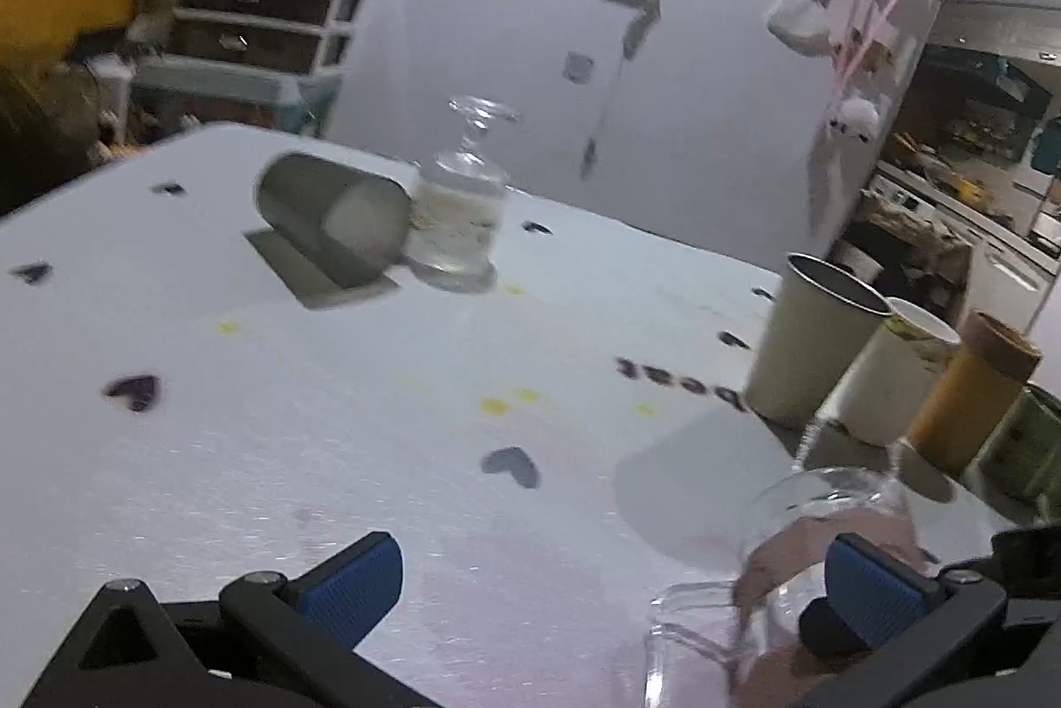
> Quick check: the grey metal cup at pixel [827, 314] wider than 0.1 m?
no
> Camera distance of the grey metal cup at pixel [827, 314]? Tell me briefly.
0.381 m.
